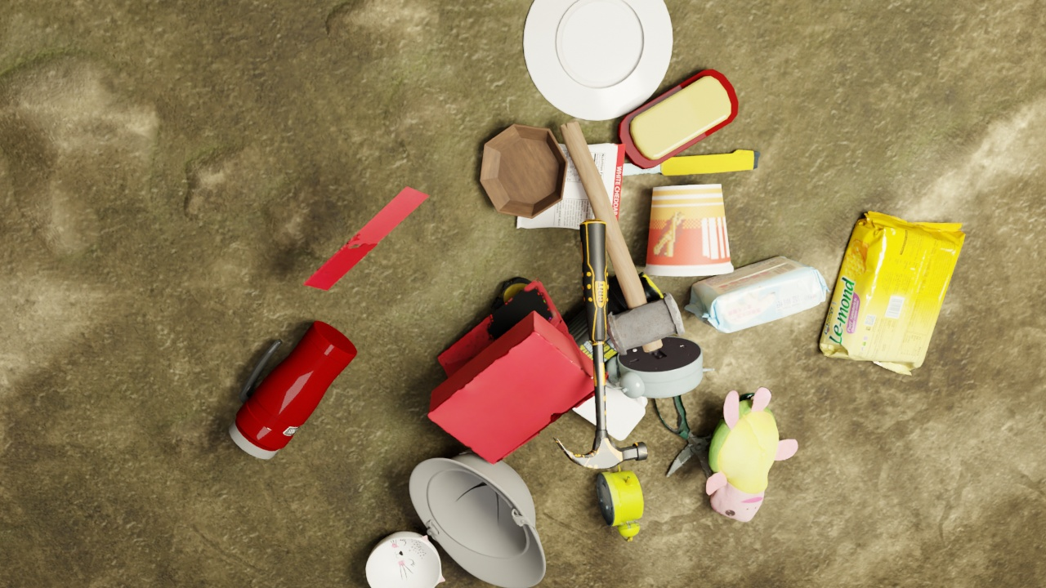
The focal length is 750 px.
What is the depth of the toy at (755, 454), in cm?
115.8
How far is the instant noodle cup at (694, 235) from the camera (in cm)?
106.1
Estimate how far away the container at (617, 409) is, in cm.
114.6
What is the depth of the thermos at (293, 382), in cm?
107.5
